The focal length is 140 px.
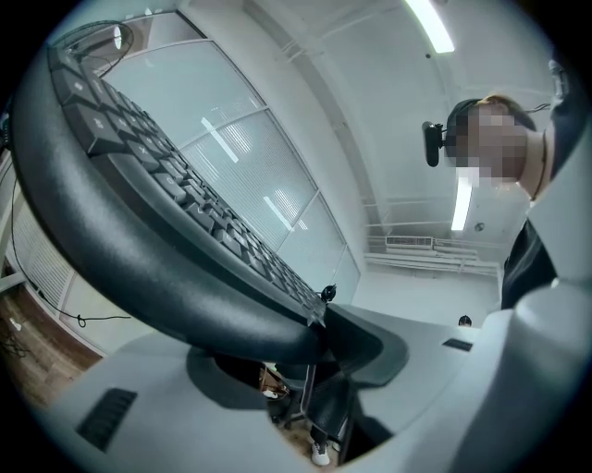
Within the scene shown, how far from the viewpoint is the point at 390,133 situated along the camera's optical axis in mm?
1543

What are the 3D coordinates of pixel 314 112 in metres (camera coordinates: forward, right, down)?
(1.576, 0.248, -1.792)

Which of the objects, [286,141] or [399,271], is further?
[399,271]

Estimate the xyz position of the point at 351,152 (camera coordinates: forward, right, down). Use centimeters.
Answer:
(214.0, 95.7, -150.2)

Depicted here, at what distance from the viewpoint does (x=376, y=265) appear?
120.21 inches

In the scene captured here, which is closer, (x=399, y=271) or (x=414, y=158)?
(x=414, y=158)

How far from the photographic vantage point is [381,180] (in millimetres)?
2184

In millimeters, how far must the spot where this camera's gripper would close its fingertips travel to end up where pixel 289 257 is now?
1265

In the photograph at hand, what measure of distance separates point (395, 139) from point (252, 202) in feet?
7.385

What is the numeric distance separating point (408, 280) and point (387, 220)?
1.428 m

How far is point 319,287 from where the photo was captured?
1.768m

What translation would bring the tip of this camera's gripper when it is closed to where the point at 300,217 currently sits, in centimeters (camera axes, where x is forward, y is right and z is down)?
(136.2, 3.1, -27.3)

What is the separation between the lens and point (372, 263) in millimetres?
3129

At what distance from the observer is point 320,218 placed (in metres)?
1.751

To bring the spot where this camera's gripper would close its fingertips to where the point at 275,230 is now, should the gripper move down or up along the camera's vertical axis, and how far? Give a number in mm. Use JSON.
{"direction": "up", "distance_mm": 122}

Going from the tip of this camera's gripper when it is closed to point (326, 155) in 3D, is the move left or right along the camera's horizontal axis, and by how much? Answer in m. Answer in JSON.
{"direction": "right", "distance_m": 0.405}

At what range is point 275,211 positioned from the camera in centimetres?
124.3

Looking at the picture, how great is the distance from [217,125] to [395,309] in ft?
12.249

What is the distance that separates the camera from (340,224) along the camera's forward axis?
207.4cm

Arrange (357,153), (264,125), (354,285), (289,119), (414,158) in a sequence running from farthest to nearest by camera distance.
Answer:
(354,285)
(357,153)
(414,158)
(289,119)
(264,125)

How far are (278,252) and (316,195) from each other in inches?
34.52

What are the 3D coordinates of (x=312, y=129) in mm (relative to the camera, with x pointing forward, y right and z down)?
(1539, 203, -1410)

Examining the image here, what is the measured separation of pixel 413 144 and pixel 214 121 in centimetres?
250.0

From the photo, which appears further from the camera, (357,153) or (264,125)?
(357,153)

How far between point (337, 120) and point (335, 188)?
3.838 ft

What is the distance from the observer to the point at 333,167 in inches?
75.31

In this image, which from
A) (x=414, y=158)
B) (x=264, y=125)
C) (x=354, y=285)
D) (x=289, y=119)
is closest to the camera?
(x=264, y=125)
